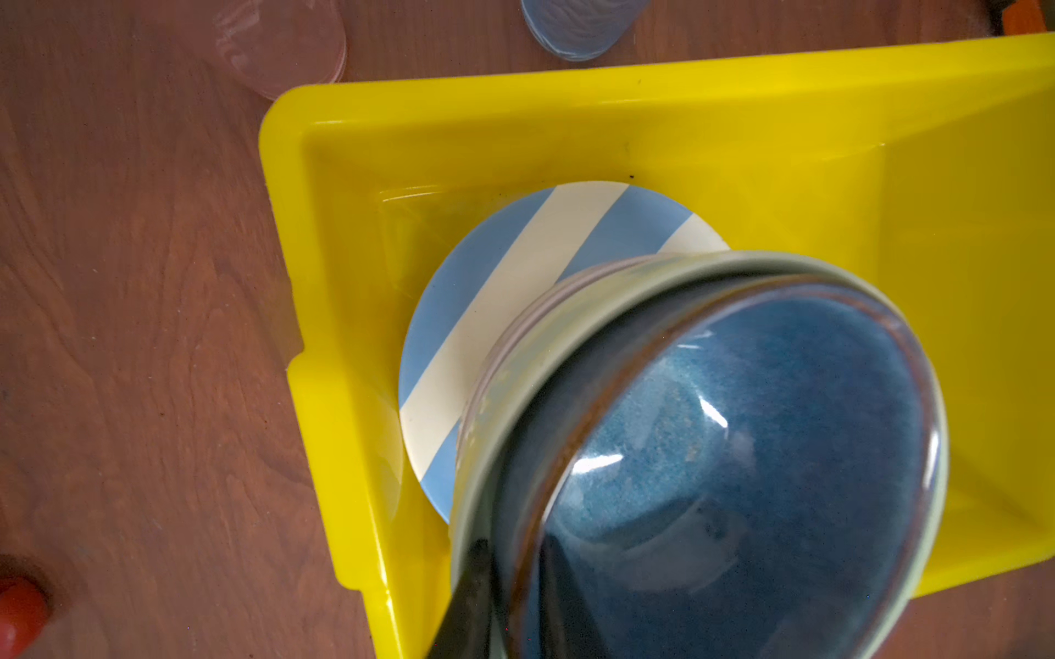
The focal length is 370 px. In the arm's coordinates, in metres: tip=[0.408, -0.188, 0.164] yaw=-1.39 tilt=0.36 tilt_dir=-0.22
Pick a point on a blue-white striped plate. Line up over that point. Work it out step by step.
Blue-white striped plate: pixel (573, 227)
Going straight down, the gripper lands at: (515, 555)
Error right in the image ≈ 0.044 m
Error up in the image ≈ 0.091 m
Image right, in the arm's axes = (cos(yaw), sin(yaw)) = (cos(-1.39), sin(-1.39)) = (0.180, -0.984)
Image up, in the arm's axes = (-sin(yaw), cos(yaw)) = (0.984, 0.180)
Move = error right · image right + error up · image up = 0.044 · (0.180, -0.984) + 0.091 · (0.984, 0.180) = (0.097, -0.027) m
Goal = tip + move = (0.408, -0.188) + (0.097, -0.027) = (0.505, -0.215) m
Length of the move = √(0.097² + (-0.027)²) = 0.101 m
Lined up before the move (within 0.02 m)? 0.101 ≥ 0.02, so no
